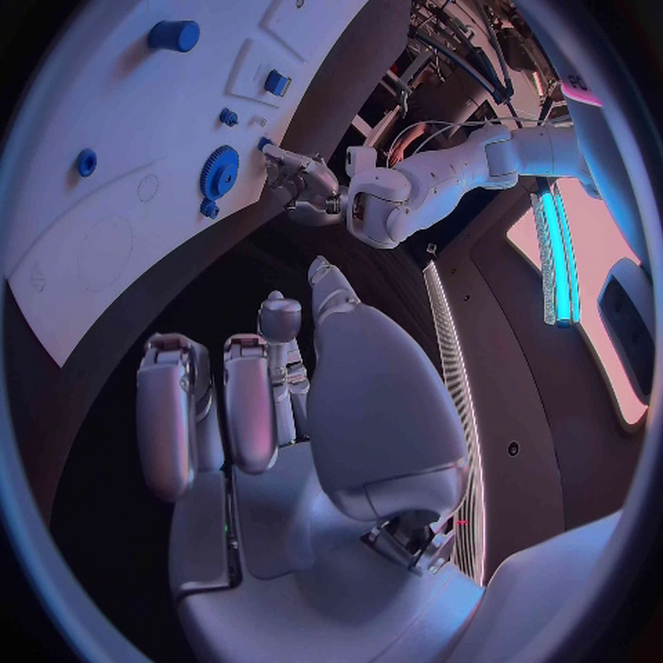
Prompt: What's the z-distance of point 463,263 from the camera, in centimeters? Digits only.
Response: 218.1

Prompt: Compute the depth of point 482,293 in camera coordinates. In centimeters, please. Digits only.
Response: 168.5

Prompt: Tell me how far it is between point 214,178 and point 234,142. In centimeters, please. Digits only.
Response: 4.7

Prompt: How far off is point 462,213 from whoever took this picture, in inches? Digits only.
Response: 93.8

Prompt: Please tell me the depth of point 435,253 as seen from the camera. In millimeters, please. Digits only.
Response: 2680

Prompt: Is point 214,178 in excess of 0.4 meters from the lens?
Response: no

